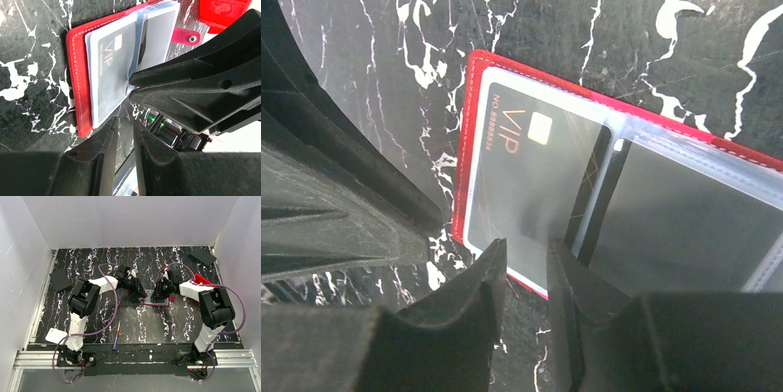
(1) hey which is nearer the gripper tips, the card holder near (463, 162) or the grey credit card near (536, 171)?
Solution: the grey credit card
